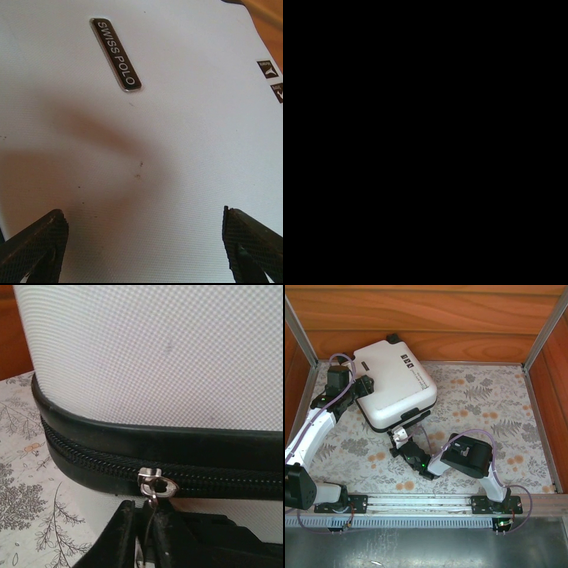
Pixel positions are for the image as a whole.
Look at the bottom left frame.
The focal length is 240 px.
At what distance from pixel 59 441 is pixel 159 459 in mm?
40

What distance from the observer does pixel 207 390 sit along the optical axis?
69 millimetres

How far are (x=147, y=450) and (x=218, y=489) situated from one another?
0.027 metres

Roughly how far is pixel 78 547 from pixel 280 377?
6.45 inches

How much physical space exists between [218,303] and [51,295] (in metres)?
0.044

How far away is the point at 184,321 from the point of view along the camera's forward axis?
0.201 ft

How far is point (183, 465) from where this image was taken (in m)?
0.079

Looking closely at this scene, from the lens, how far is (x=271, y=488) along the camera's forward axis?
7.6cm

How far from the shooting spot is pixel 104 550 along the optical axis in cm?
5.6

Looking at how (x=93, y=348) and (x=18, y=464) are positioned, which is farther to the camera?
(x=18, y=464)

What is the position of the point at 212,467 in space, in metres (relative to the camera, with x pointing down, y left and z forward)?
(0.014, -0.023, 0.078)

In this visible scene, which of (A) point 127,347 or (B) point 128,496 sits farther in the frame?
(B) point 128,496

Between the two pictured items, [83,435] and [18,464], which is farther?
[18,464]

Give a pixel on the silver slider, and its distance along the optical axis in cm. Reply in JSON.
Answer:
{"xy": [157, 485], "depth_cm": 8.3}

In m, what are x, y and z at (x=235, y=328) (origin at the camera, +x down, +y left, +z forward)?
(-0.025, -0.024, 0.060)

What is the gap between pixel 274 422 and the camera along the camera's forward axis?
0.228 feet

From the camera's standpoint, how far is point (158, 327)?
0.063m

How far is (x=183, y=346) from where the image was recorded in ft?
0.210
